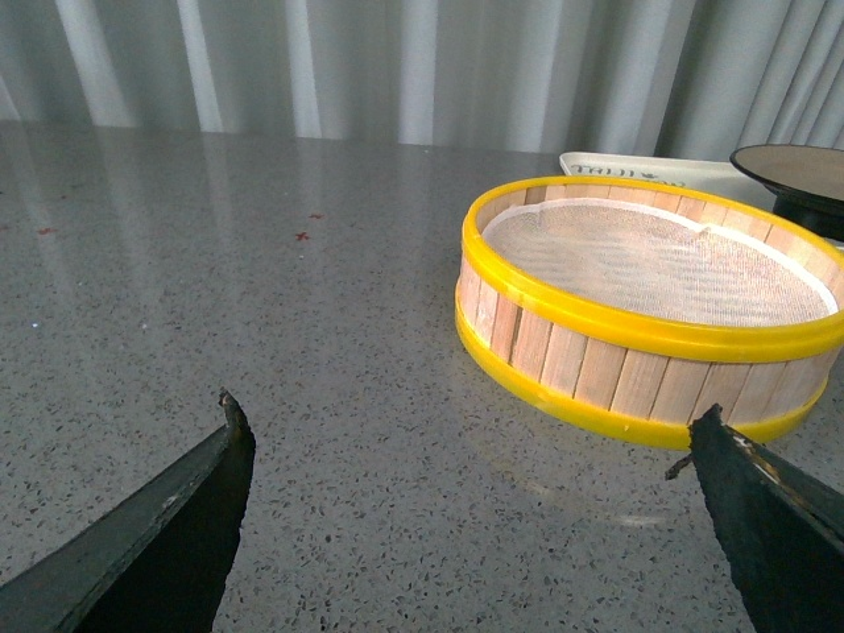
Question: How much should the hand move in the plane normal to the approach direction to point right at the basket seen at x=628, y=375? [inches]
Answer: Right by 3.3 inches, then down by 2.6 inches

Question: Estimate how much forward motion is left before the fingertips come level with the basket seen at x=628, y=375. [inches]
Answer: 4.5 inches

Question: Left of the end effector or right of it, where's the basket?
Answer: Right

